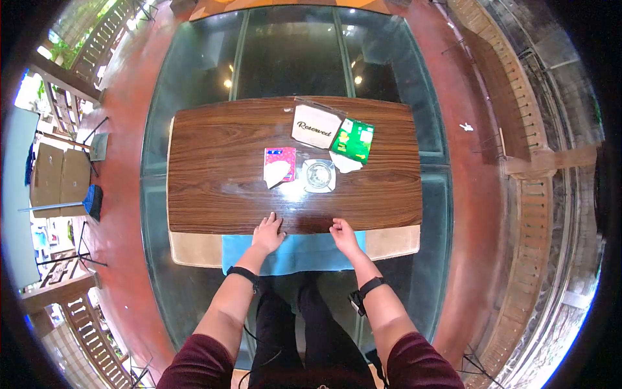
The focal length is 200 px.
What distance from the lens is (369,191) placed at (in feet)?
2.163

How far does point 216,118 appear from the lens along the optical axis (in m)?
0.653

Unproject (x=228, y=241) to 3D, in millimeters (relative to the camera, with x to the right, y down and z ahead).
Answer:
(-389, 243, 919)

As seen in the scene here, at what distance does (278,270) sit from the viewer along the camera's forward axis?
0.961 metres

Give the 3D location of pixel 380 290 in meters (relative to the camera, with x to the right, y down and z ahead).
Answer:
(0.155, 0.206, 0.363)

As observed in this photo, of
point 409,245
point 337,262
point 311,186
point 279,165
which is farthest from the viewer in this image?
point 409,245

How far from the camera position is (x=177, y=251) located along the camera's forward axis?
1.011 m

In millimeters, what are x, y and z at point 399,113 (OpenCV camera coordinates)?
(356, -305, 662)

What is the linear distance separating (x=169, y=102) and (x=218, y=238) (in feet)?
3.674

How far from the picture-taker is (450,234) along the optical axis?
3.620 feet

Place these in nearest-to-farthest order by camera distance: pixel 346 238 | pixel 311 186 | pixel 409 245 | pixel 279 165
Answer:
pixel 346 238
pixel 279 165
pixel 311 186
pixel 409 245

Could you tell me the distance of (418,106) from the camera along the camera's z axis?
123.1 cm

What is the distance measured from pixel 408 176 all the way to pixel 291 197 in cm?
43.4

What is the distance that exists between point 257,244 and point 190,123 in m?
0.544

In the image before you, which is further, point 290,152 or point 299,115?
point 290,152

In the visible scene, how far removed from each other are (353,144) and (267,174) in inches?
12.34

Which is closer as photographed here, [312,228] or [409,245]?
[312,228]

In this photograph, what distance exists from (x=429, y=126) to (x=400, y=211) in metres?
0.929

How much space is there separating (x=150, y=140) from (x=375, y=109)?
1.359 metres

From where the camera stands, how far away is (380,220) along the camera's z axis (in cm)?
66.1

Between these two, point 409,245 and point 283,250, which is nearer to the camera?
point 283,250

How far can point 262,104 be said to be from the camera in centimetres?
68.4

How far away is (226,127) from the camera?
65.4 cm
